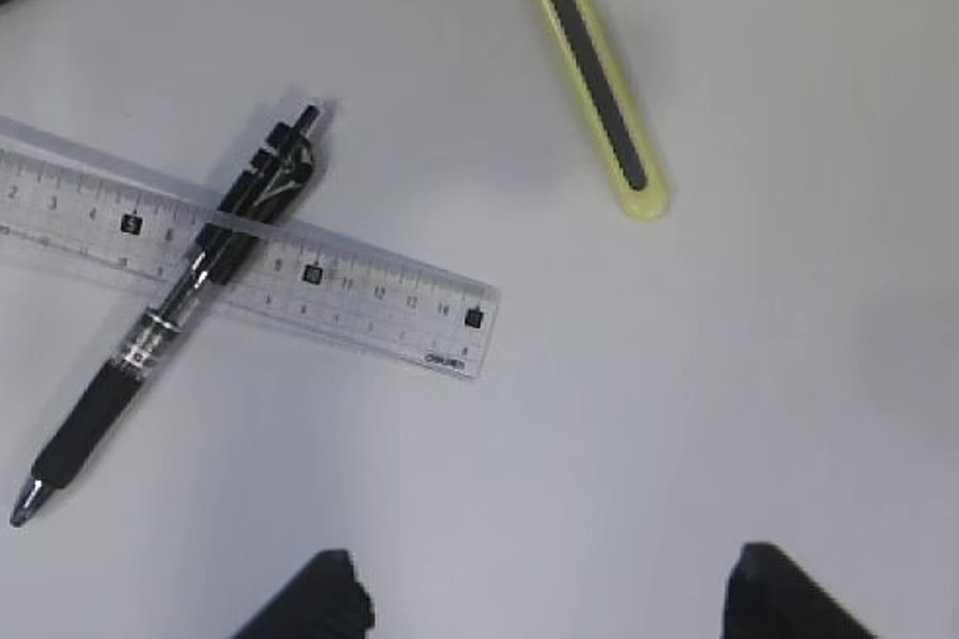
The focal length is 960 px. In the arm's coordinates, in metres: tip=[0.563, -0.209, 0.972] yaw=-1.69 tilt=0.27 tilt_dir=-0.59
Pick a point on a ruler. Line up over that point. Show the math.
Ruler: pixel (18, 204)
Going straight down, the gripper lands at: (454, 351)
Error right in the image ≈ -0.116 m
Error up in the image ≈ 0.045 m
Image right, in the arm's axes = (cos(yaw), sin(yaw)) = (cos(-1.69), sin(-1.69)) = (-0.119, -0.993)
Image up, in the arm's axes = (-sin(yaw), cos(yaw)) = (0.993, -0.119)
Move = error right * image right + error up * image up = -0.116 * (-0.119, -0.993) + 0.045 * (0.993, -0.119) = (0.058, 0.110) m
Goal = tip + move = (0.563, -0.209) + (0.058, 0.110) = (0.621, -0.099) m
Distance to move = sqrt(0.058^2 + 0.110^2) = 0.124 m
Lined up before the move (within 0.02 m)? 0.124 >= 0.02, so no
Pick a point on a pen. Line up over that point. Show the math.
Pen: pixel (268, 186)
Going straight down, the gripper lands at: (454, 351)
Error right in the image ≈ -0.052 m
Error up in the image ≈ 0.049 m
Image right, in the arm's axes = (cos(yaw), sin(yaw)) = (cos(-1.69), sin(-1.69)) = (-0.119, -0.993)
Image up, in the arm's axes = (-sin(yaw), cos(yaw)) = (0.993, -0.119)
Move = error right * image right + error up * image up = -0.052 * (-0.119, -0.993) + 0.049 * (0.993, -0.119) = (0.055, 0.046) m
Goal = tip + move = (0.563, -0.209) + (0.055, 0.046) = (0.618, -0.163) m
Distance to move = sqrt(0.055^2 + 0.046^2) = 0.072 m
Lined up before the move (within 0.02 m)? 0.072 >= 0.02, so no
